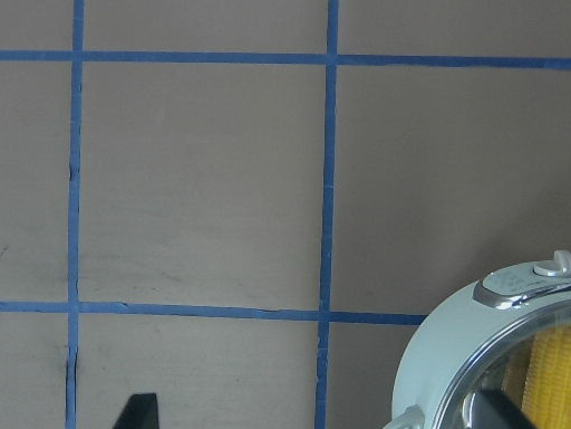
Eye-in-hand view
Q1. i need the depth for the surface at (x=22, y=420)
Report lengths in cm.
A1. 49.3 cm

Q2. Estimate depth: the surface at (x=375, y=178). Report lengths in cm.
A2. 47.9 cm

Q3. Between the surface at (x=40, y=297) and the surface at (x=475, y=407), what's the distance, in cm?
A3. 45.0 cm

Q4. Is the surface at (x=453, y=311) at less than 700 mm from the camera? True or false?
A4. true

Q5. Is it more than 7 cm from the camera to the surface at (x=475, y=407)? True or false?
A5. true

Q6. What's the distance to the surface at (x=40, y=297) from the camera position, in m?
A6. 0.490 m

